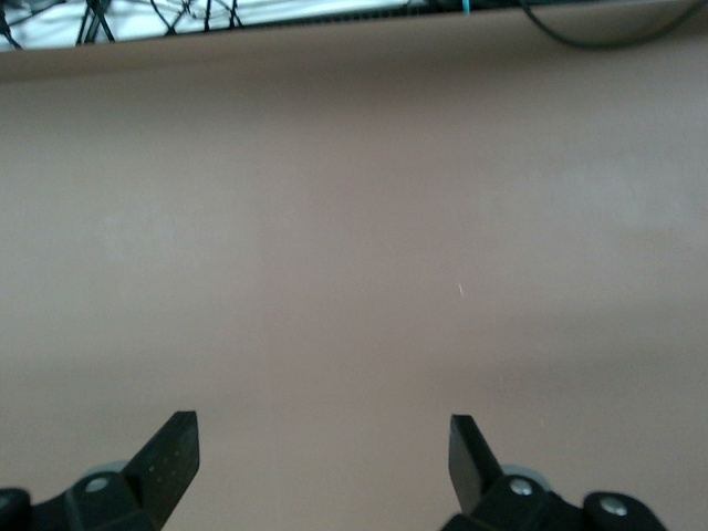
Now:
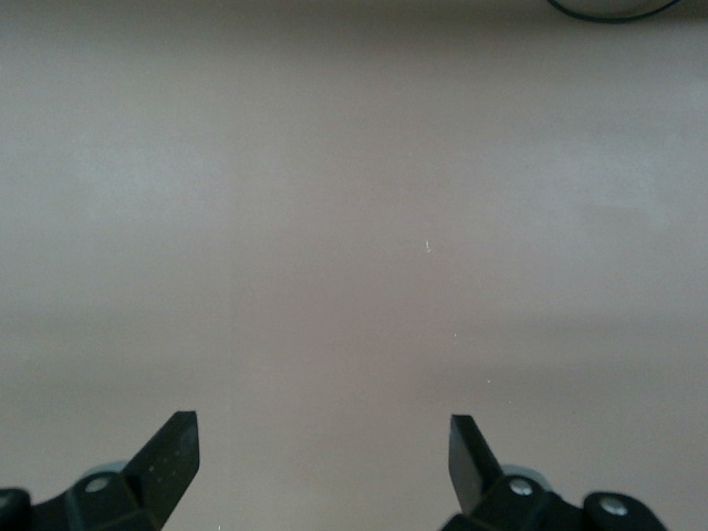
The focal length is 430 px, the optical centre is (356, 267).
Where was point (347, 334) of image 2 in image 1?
[387, 387]
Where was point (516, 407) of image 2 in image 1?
[571, 447]
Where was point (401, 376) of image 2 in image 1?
[446, 426]
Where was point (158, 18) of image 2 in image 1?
[172, 94]
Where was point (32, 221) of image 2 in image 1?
[63, 304]
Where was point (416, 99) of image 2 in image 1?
[432, 143]
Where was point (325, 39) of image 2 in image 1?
[336, 96]
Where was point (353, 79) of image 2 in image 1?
[367, 131]
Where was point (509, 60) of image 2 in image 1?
[520, 95]
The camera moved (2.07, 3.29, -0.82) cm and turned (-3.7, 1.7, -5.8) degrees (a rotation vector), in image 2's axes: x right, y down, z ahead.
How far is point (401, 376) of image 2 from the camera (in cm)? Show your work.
Same point in image 1: (446, 426)
Lens distortion: small
Corrected for the turn = (446, 426) rotated by (3.7, -1.7, 5.8) degrees = (416, 402)
Disparity in y = 402 - 376 = 26 px
Pixels from centre = 402 - 267 = 135 px
Depth = (focal length * move down - pixels from centre * move ahead) / disparity = (430 * 3.29 - 135 * (-0.82)) / 26 = (1414.7 - (-110.7)) / 26 = 1525.4 / 26 = 58.7 cm
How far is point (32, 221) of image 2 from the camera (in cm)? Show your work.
Same point in image 1: (63, 304)
Lens distortion: small
Corrected for the turn = (63, 304) rotated by (3.7, -1.7, 5.8) degrees = (43, 246)
Disparity in y = 246 - 221 = 25 px
Pixels from centre = 246 - 267 = -21 px
Depth = (focal length * move down - pixels from centre * move ahead) / disparity = (430 * 3.29 - (-21) * (-0.82)) / 25 = (1414.7 - 17.22) / 25 = 1397.48 / 25 = 55.9 cm
